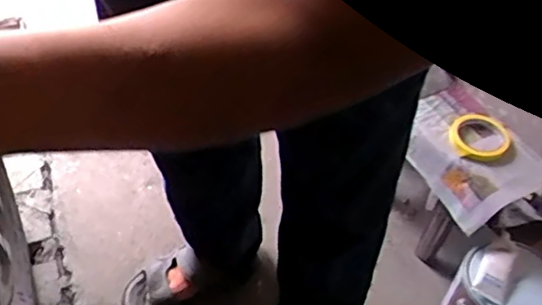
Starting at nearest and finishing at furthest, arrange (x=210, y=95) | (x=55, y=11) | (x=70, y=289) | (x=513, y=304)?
(x=210, y=95), (x=513, y=304), (x=70, y=289), (x=55, y=11)

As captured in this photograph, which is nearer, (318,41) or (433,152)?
(318,41)

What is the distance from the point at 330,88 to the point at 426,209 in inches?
37.60

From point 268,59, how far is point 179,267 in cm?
82.0

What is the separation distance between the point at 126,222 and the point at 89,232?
7.9 centimetres

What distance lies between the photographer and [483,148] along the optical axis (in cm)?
98.3

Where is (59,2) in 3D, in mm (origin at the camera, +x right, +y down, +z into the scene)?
(-653, -465, 1765)

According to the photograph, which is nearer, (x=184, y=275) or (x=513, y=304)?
(x=513, y=304)

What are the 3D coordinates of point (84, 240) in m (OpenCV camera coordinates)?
(-0.385, 0.181, 1.182)

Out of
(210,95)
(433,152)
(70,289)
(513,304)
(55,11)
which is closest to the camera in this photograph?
(210,95)

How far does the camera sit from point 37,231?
1224mm

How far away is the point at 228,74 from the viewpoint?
305 mm

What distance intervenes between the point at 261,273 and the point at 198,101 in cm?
86.1

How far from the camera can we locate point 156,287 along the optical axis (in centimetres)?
105.6

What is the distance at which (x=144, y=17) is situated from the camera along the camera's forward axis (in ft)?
1.013

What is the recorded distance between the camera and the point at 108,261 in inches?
45.45

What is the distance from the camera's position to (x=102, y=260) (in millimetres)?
1155

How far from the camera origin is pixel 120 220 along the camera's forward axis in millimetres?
1207

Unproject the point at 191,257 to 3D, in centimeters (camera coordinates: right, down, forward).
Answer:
(-14.6, 19.2, 104.8)

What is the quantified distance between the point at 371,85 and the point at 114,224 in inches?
38.51

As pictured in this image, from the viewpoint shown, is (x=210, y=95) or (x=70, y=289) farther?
(x=70, y=289)

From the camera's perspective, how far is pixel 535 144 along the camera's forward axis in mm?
1144

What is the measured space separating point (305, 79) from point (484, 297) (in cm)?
73.6
